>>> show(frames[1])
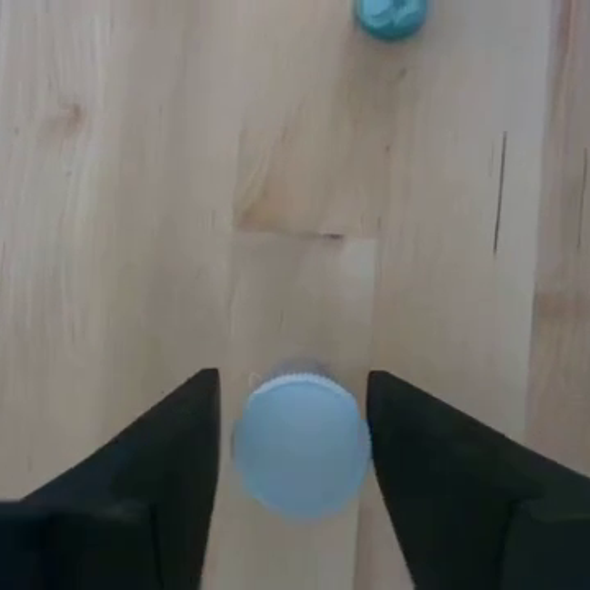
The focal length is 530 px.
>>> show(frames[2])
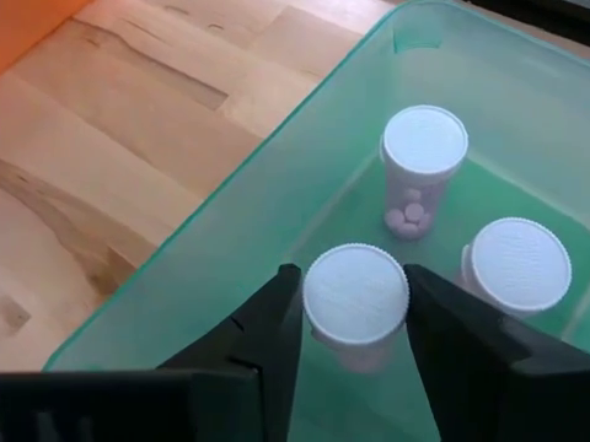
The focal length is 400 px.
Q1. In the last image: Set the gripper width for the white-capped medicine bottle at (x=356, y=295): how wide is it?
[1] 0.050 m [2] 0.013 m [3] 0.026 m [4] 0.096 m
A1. 3

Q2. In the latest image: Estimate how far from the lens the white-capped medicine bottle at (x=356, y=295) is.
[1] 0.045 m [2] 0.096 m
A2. 2

